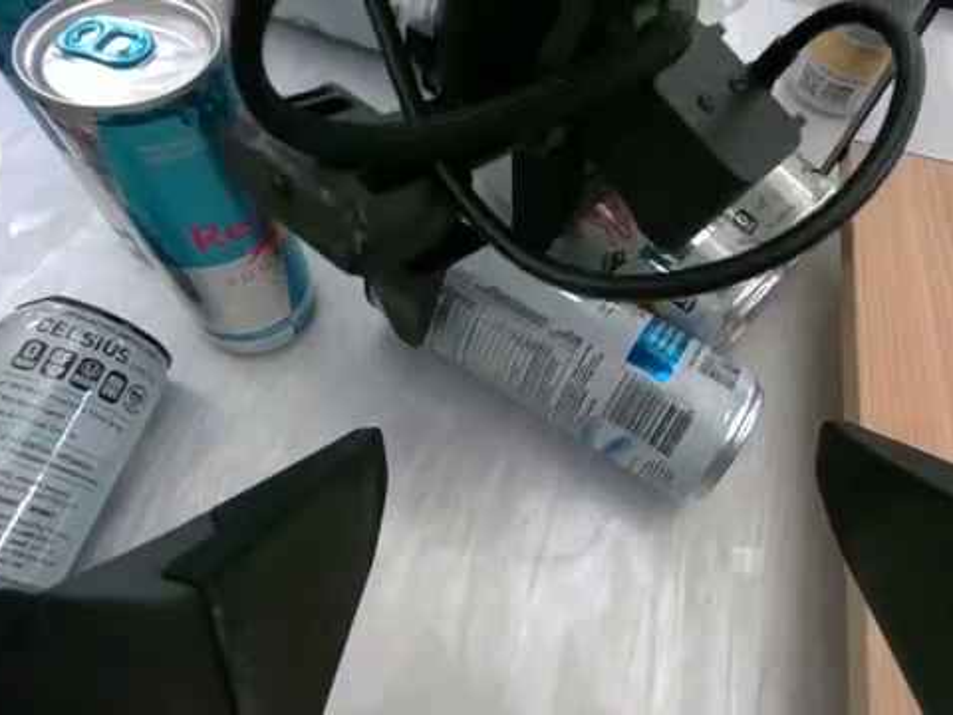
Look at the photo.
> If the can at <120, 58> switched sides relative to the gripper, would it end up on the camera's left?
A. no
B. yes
A
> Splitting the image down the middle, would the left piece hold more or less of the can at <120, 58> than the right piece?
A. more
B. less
A
